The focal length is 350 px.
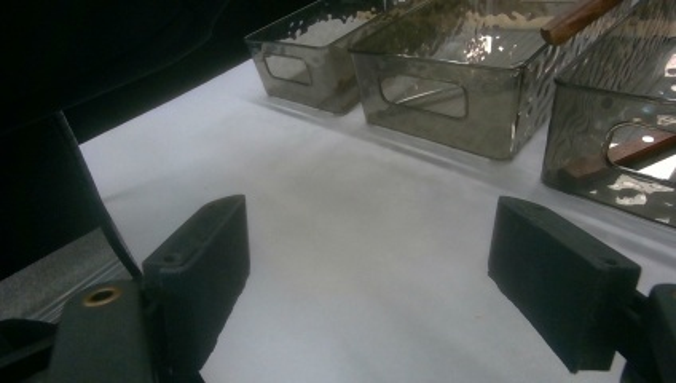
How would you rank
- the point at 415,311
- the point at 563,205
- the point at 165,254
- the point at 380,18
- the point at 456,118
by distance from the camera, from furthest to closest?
the point at 380,18 → the point at 456,118 → the point at 563,205 → the point at 415,311 → the point at 165,254

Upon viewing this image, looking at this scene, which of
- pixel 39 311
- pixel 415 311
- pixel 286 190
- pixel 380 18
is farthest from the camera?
pixel 39 311

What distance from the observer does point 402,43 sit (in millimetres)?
358

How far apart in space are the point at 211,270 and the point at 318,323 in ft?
0.469

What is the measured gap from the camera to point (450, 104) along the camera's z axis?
0.266 meters

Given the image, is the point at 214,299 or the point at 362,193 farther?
the point at 362,193

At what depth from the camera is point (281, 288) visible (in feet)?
0.751

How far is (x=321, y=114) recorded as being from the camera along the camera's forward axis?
39.3cm

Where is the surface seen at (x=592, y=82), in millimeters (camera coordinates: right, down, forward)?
(173, -74, 233)

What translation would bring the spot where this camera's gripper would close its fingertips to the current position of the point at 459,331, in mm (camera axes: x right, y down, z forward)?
(56, 67, 70)

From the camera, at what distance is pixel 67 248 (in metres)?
1.305

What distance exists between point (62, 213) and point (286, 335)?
138.4cm

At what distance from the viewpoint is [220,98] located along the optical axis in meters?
0.496

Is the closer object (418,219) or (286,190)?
(418,219)

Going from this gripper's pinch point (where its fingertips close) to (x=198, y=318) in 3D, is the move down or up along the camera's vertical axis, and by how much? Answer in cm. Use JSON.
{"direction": "down", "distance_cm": 1.9}

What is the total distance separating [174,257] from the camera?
69 millimetres

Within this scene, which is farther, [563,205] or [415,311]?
[563,205]

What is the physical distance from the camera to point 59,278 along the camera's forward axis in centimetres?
119.8

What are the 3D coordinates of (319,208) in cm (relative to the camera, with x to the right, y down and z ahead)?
(-1.4, 1.3, 27.8)

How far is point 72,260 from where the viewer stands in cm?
124.8

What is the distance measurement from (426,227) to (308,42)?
0.363 meters

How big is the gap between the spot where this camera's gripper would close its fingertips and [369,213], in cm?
15.0

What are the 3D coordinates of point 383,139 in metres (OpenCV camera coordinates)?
(0.043, -0.049, 0.328)

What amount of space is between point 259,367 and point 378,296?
0.258ft

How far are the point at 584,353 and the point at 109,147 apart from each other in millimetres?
532

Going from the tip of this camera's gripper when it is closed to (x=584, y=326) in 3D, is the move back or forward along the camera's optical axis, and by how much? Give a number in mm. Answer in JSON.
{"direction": "back", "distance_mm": 43}

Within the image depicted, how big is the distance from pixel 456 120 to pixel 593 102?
9.7cm
